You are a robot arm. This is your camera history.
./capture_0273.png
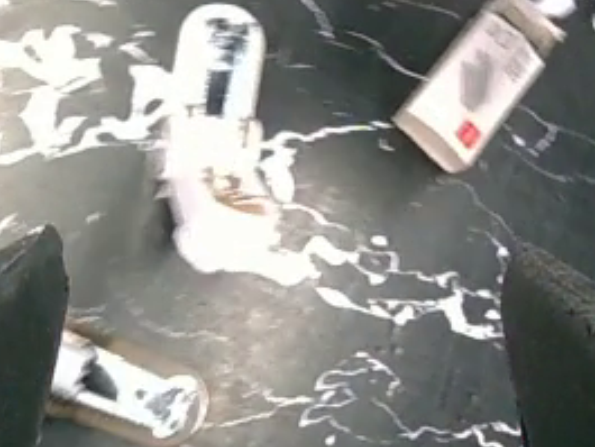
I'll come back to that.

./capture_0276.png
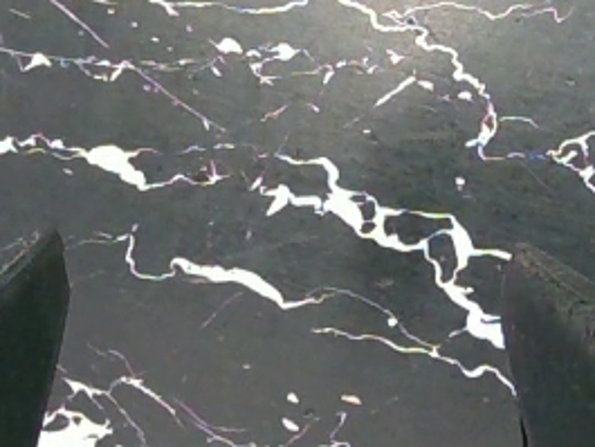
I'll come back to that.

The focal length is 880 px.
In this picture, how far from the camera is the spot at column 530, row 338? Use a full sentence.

Relative to the camera, the spot at column 530, row 338 sits at a depth of 13.2 cm.

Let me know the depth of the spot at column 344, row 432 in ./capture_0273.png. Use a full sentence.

From where the picture was taken, the spot at column 344, row 432 in ./capture_0273.png is about 31.3 cm away.

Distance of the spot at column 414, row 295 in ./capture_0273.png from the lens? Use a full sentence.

The camera's distance to the spot at column 414, row 295 in ./capture_0273.png comes out to 32.7 cm.

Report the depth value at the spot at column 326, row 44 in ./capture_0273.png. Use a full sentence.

From the lens, the spot at column 326, row 44 in ./capture_0273.png is about 32.3 cm away.

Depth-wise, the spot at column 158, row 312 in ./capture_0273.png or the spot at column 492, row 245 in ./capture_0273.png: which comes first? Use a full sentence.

Between the spot at column 492, row 245 in ./capture_0273.png and the spot at column 158, row 312 in ./capture_0273.png, the nearer to the camera turns out to be the spot at column 158, row 312 in ./capture_0273.png.

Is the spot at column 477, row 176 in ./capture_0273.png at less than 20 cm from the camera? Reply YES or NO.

NO.

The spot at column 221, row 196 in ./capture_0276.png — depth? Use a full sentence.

From the lens, the spot at column 221, row 196 in ./capture_0276.png is about 35.1 cm away.

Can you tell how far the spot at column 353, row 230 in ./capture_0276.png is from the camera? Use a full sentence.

The picture puts the spot at column 353, row 230 in ./capture_0276.png at a depth of 34.1 cm.

